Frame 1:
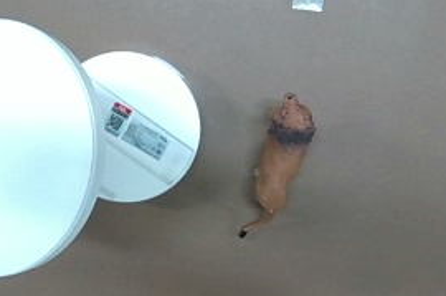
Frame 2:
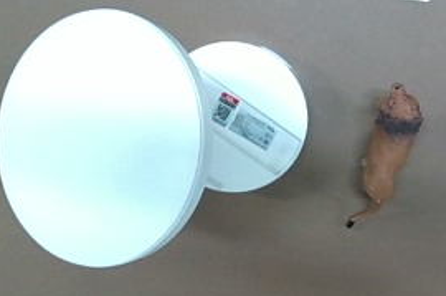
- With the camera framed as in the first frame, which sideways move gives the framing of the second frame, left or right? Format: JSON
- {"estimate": "left"}
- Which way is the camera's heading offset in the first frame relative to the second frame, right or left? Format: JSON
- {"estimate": "right"}
